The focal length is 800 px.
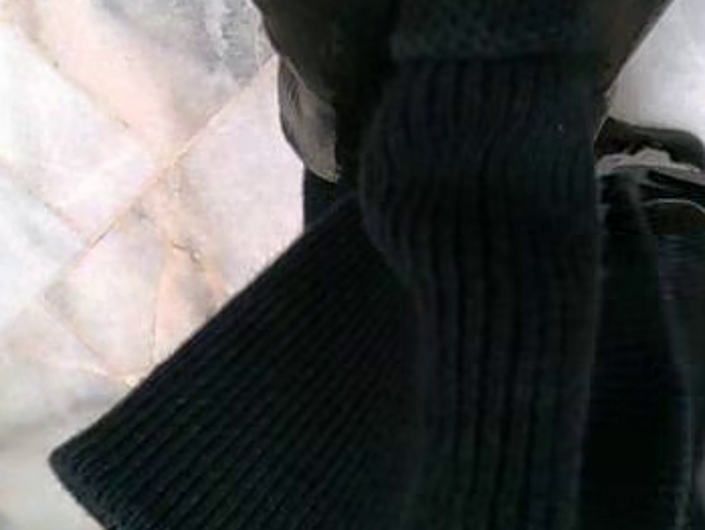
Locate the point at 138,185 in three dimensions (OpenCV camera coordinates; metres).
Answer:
(-0.234, -0.089, 0.897)

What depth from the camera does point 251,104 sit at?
0.836 metres

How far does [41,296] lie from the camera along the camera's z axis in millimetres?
988

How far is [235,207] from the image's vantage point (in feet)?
2.887

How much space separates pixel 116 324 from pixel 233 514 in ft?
3.118

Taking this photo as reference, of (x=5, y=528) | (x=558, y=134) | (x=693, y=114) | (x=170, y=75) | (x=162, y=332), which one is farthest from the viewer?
(x=5, y=528)

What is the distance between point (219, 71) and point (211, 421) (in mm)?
798

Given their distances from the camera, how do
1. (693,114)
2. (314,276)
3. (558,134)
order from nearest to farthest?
(558,134) < (314,276) < (693,114)

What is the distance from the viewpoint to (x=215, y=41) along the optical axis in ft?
2.698

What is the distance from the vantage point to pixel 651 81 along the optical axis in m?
0.733

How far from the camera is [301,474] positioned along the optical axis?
7.4 centimetres

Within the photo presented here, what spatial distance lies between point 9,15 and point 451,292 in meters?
0.921

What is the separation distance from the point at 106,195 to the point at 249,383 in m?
0.881

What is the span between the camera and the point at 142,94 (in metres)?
0.858

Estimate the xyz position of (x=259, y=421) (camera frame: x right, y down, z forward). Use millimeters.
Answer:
(-8, 14, 74)

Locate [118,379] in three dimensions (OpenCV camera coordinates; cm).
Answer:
(-28.4, 13.7, 101.1)

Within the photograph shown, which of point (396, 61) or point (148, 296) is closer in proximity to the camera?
point (396, 61)

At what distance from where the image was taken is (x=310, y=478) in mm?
74

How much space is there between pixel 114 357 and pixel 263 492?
97.3cm

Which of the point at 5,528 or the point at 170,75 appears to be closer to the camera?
the point at 170,75

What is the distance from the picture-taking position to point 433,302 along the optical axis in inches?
2.45
